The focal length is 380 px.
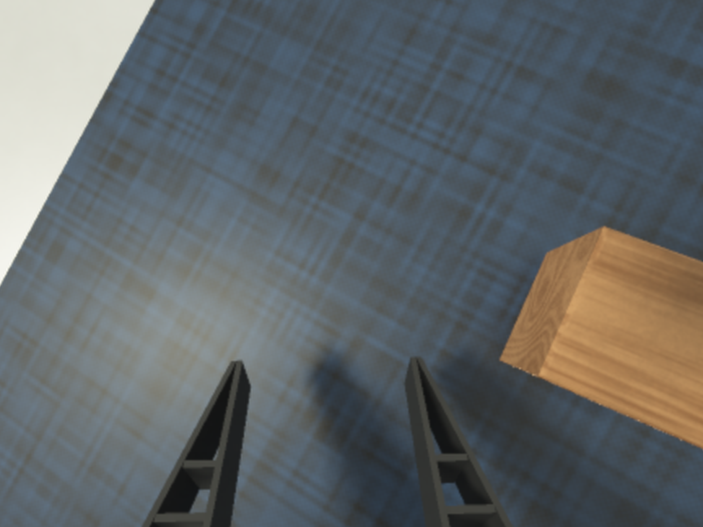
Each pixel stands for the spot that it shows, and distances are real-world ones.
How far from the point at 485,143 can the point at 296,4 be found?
95 millimetres

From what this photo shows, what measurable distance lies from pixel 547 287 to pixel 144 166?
160 millimetres

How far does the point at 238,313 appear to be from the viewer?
14.7 cm

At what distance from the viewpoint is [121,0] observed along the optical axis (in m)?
0.177

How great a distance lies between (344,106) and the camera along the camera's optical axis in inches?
6.04

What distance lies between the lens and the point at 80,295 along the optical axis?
0.515ft

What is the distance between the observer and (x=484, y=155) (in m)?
0.143

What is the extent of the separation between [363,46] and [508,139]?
6.6 centimetres

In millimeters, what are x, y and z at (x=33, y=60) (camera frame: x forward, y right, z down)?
(179, -145, -92)

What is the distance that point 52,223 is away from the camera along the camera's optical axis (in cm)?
16.4

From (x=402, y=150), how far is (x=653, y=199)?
0.283 feet

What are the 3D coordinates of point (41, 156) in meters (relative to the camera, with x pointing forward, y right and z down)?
(0.171, -0.138, -0.047)

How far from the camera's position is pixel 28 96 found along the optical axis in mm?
176

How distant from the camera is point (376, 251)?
0.470 ft
